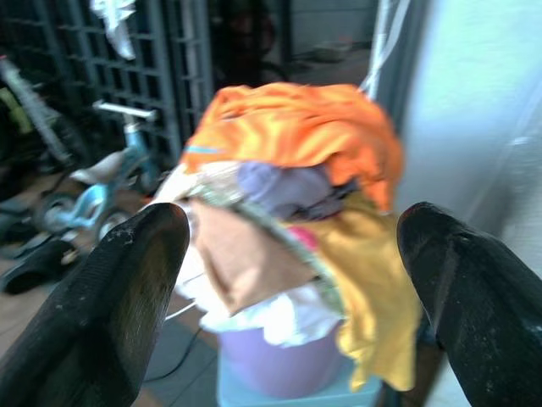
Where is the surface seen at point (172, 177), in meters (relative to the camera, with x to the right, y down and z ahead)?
(-0.128, -0.030, 0.431)

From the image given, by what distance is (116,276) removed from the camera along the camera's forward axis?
63 millimetres

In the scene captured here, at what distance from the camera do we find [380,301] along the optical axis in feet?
1.204

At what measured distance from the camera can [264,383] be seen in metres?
0.509

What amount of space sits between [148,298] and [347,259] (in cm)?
31.0

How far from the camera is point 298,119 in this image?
355 mm

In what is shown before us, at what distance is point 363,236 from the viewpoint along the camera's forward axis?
0.371m

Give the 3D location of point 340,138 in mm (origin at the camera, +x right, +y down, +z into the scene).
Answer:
(65, -62, 338)

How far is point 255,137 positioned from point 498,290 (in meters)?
0.320

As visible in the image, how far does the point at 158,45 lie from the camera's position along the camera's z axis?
124.7 centimetres

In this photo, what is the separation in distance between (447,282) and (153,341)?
0.068m

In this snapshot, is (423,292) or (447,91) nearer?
(423,292)

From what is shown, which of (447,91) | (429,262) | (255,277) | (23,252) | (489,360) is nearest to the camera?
(489,360)

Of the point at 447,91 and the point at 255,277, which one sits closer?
the point at 255,277

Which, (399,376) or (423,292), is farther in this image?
(399,376)

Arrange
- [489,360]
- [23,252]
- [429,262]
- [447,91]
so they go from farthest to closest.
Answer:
[23,252], [447,91], [429,262], [489,360]

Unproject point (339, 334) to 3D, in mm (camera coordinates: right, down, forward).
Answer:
(79, 163, 420)

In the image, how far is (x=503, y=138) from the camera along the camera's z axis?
0.822 m

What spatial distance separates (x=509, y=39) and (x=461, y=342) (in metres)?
0.893

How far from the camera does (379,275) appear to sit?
36.8cm

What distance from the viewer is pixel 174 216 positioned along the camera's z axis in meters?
0.092

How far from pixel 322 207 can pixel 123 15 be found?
51.15 inches

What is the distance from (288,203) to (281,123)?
0.082m
